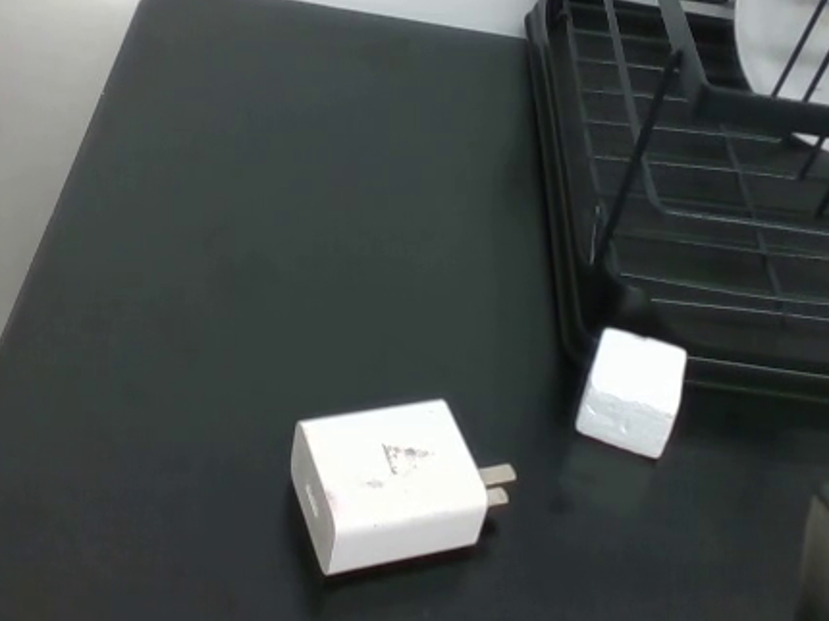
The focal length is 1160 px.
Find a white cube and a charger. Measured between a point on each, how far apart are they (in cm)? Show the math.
White cube: pixel (633, 390), depth ≈ 42.4 cm
Charger: pixel (388, 483), depth ≈ 37.9 cm
Gap across the image ≈ 9.1 cm
Depth gap = 42.4 − 37.9 = 4.5 cm
Total distance = √(gap across the image² + depth gap²) = √(9.1² + 4.5²) = 10.2 cm
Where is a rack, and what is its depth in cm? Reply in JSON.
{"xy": [808, 265], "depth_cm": 53.2}
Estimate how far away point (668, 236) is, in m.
0.519
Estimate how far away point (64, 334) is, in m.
0.443
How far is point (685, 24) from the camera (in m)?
0.434
